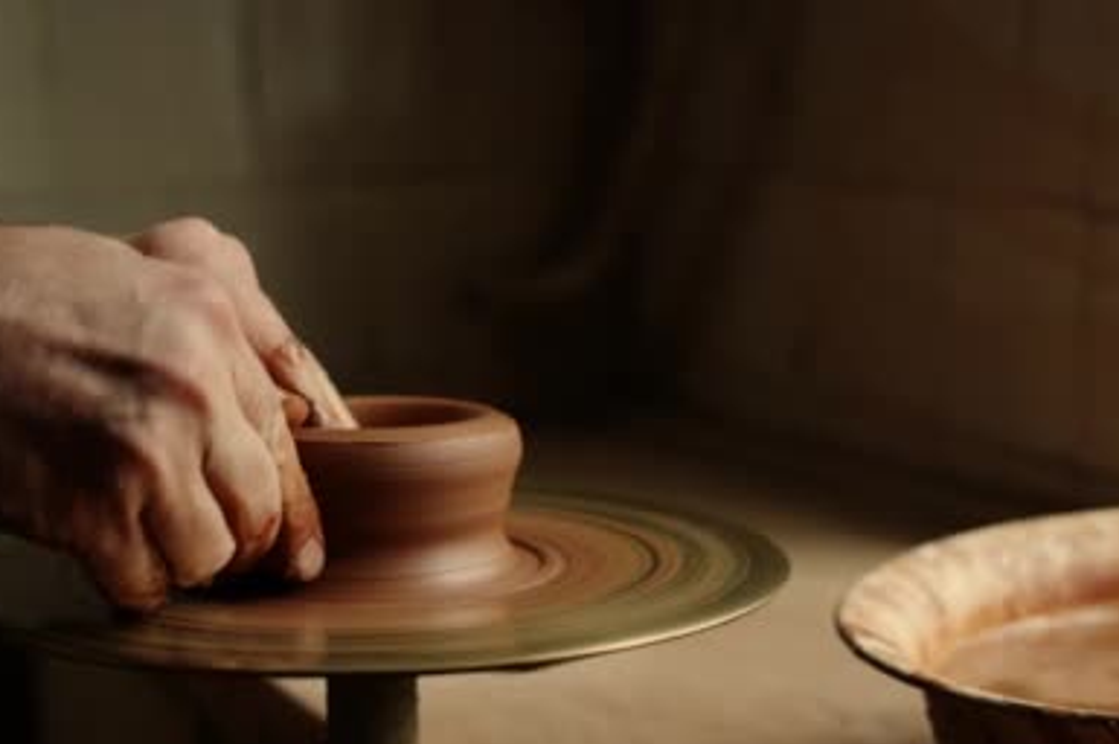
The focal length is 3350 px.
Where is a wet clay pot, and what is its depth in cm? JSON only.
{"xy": [414, 492], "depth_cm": 127.3}
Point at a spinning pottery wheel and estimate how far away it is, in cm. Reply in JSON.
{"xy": [396, 614], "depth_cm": 123.5}
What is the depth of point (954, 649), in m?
1.309
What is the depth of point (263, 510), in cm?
121.7
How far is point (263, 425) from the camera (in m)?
1.226
